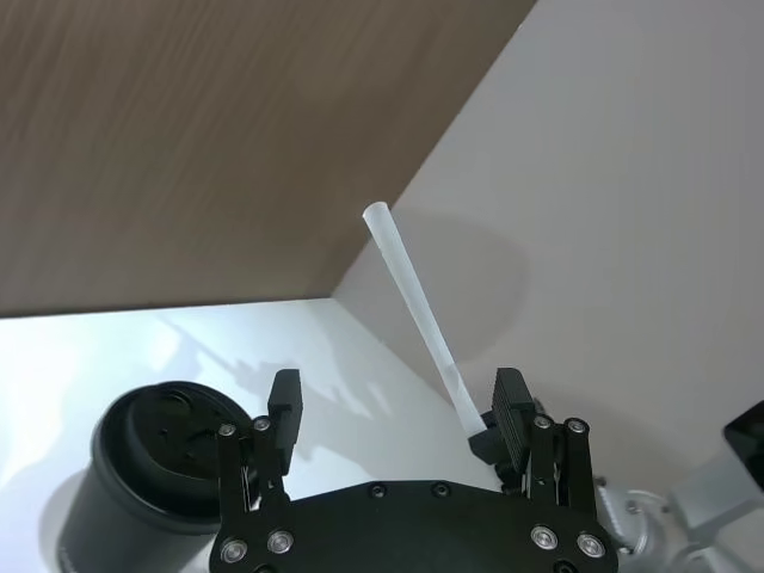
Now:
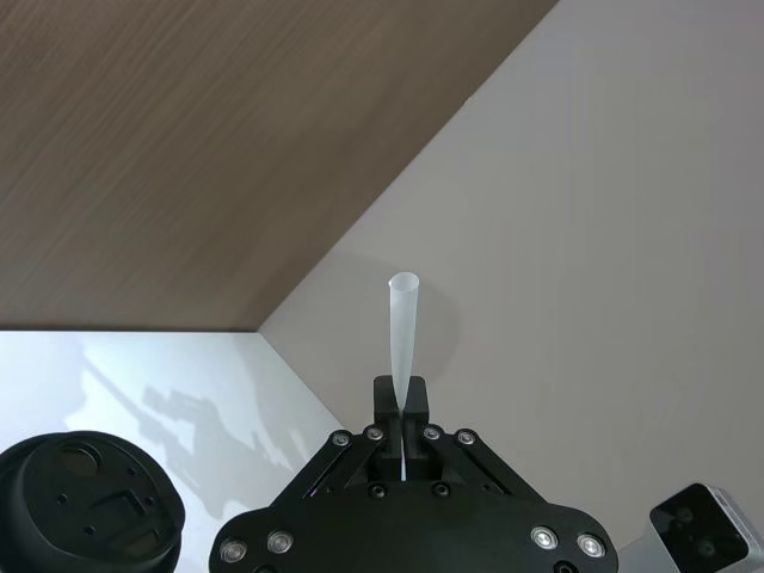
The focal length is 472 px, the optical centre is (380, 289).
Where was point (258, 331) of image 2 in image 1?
[332, 296]
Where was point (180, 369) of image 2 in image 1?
[262, 335]
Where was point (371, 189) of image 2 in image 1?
[422, 142]
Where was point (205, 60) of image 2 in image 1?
[238, 40]
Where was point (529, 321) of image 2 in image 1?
[600, 256]
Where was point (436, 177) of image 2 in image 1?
[487, 120]
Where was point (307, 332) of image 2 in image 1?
[377, 292]
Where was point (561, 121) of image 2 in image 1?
[617, 35]
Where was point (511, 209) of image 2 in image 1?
[570, 141]
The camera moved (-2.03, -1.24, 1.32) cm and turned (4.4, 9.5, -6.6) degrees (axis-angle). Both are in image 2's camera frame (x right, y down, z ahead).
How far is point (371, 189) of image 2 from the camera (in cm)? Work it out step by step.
Match in image 1: (422, 142)
Lens distortion: small
Without the rotation = (422, 142) rotated by (-4.4, -9.5, 6.6) degrees = (358, 183)
Shift in x = 358 - 371 = -13 px
Pixels from centre = 358 - 380 = -22 px
Depth = (focal length * move right - pixels from centre * move ahead) / shift = (472 * (-2.03) - (-22) * 1.32) / (-13) = (-958.16 - (-29.04)) / (-13) = -929.12 / (-13) = 71.5 cm
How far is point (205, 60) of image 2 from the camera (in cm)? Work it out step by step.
Match in image 1: (238, 40)
Lens distortion: small
Without the rotation = (238, 40) rotated by (-4.4, -9.5, 6.6) degrees = (184, 52)
Shift in x = 184 - 205 = -21 px
Pixels from centre = 184 - 380 = -196 px
Depth = (focal length * move right - pixels from centre * move ahead) / shift = (472 * (-2.03) - (-196) * 1.32) / (-21) = (-958.16 - (-258.72)) / (-21) = -699.44 / (-21) = 33.3 cm
